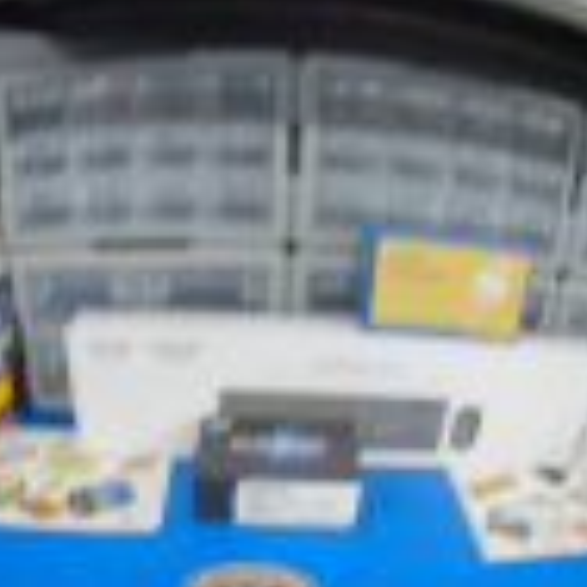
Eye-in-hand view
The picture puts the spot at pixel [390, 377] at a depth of 19.8 inches.
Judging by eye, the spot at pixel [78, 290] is 21.0 inches from the camera.
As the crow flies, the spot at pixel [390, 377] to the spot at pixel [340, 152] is 8.4 inches.
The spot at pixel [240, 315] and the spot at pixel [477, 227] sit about 10.0 inches from each other.
